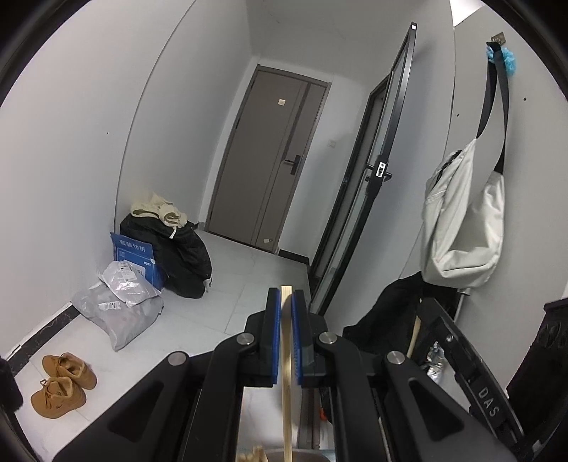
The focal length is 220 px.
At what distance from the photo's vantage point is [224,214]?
93.34 inches

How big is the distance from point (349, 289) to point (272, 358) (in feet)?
3.389

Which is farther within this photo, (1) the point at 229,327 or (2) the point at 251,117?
(2) the point at 251,117

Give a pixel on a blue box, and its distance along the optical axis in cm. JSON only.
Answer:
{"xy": [135, 256], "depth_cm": 95.3}

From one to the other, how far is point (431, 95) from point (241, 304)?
5.094 feet

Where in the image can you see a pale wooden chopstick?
(287, 391)

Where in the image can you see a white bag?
(461,227)

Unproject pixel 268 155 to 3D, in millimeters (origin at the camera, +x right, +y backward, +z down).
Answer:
(-153, -2166, -912)

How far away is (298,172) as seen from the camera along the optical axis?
2200 millimetres

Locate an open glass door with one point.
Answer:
(359, 213)

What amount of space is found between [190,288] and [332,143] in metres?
1.901

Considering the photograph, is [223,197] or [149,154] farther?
[223,197]

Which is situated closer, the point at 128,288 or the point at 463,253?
the point at 463,253

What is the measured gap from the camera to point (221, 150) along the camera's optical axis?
211.4 centimetres

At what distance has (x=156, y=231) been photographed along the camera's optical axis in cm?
98.2

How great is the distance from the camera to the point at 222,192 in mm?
2301

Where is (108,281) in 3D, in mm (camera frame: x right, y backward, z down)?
(-863, -815, 193)

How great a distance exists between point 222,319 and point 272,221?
1393 mm

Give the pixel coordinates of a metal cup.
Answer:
(294,454)

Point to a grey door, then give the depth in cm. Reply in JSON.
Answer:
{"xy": [273, 170], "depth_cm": 221.1}

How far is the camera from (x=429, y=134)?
0.620 metres

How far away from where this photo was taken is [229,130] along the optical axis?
2.053m

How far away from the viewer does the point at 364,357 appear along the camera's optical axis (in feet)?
0.234
